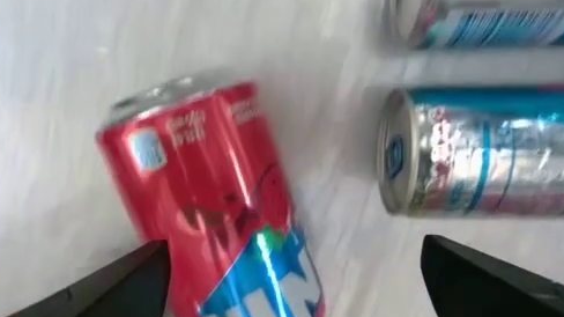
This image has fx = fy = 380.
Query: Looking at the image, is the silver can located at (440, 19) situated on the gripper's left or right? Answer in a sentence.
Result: To grasp the silver can located at (440, 19), the jaws have to slide right.
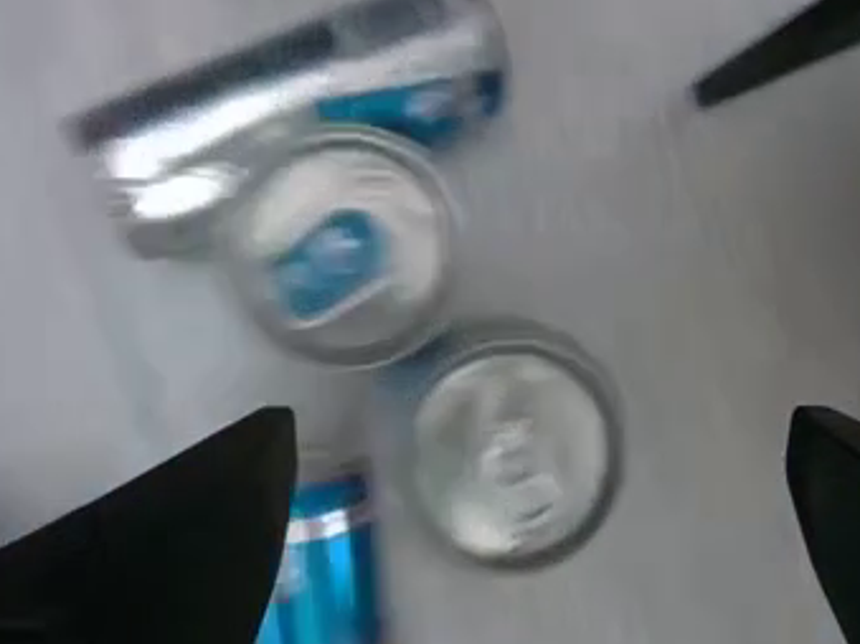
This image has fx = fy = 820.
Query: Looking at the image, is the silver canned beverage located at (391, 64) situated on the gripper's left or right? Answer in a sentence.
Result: To grasp the silver canned beverage located at (391, 64), the jaws have to slide left.
